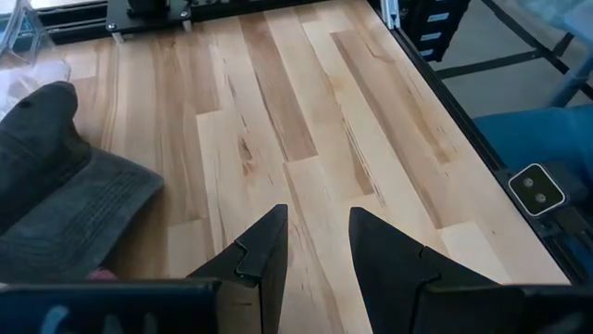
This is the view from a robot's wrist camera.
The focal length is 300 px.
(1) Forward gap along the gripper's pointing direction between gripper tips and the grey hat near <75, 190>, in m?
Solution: Roughly 0.143 m.
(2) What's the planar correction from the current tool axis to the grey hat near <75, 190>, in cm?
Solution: Left 20.8 cm, down 5.2 cm.
